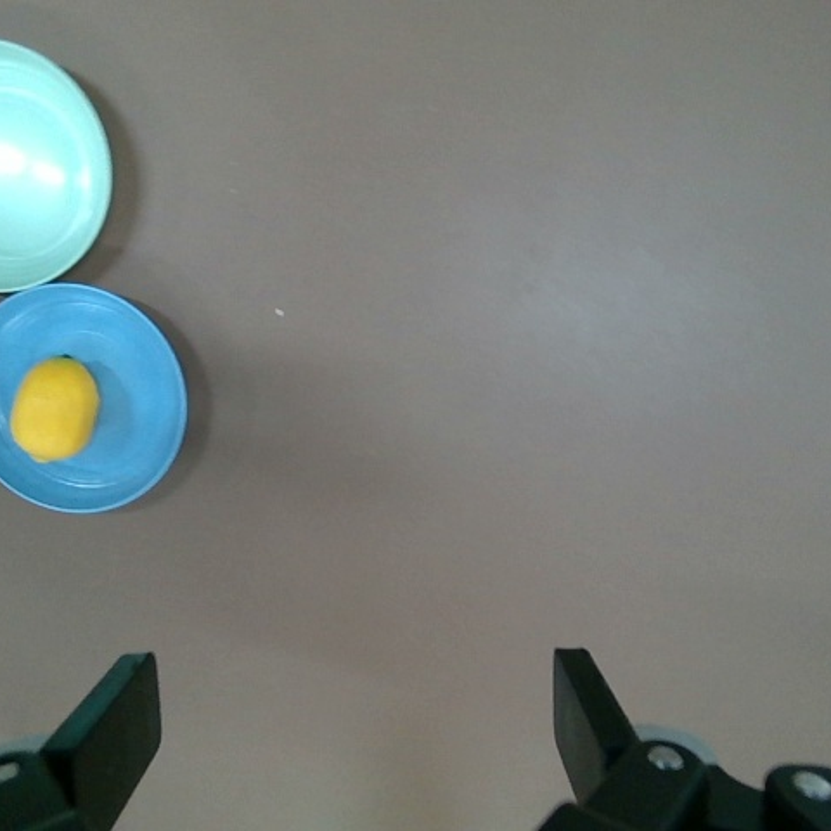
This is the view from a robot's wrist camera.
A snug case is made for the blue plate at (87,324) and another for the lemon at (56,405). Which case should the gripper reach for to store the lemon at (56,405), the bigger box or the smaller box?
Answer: The smaller box.
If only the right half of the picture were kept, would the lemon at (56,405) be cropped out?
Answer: Yes.
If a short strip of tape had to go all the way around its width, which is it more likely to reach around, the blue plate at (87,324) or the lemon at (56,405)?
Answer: The lemon.
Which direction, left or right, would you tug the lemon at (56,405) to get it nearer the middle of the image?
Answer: Right.
